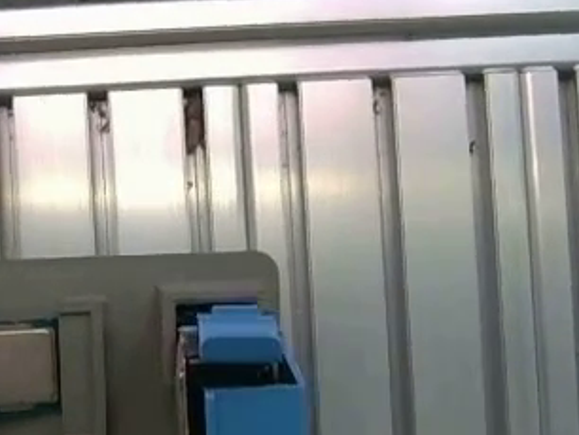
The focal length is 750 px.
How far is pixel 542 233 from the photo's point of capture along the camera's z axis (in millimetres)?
335

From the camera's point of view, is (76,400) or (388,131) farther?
(388,131)

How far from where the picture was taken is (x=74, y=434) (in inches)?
11.11

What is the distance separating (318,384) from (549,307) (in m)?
0.10

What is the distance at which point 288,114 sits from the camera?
1.072ft

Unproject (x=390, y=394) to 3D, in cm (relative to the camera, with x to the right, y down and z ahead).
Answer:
(4.2, 7.5, 32.0)

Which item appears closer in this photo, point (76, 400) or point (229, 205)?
point (76, 400)

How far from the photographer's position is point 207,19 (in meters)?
0.32

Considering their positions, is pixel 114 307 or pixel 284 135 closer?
pixel 114 307

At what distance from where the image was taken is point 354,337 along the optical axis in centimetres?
31.9

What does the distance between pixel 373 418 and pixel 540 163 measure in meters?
0.13

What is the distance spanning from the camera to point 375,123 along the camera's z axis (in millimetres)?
331

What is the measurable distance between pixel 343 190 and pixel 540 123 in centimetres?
9.0

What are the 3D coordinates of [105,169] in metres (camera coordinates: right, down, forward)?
(-0.078, -0.021, 0.314)

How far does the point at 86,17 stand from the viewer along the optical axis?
0.31m

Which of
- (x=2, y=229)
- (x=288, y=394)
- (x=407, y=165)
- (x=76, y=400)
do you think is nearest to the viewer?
(x=288, y=394)

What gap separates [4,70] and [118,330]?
119 mm

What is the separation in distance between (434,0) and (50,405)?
0.764 feet

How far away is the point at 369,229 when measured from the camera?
0.32 m

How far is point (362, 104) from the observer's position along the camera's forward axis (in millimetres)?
328

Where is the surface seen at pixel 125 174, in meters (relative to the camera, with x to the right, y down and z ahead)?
(-0.069, -0.018, 0.311)

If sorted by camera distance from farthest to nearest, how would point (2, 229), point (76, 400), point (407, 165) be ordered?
point (407, 165) → point (2, 229) → point (76, 400)

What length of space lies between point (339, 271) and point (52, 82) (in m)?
0.14
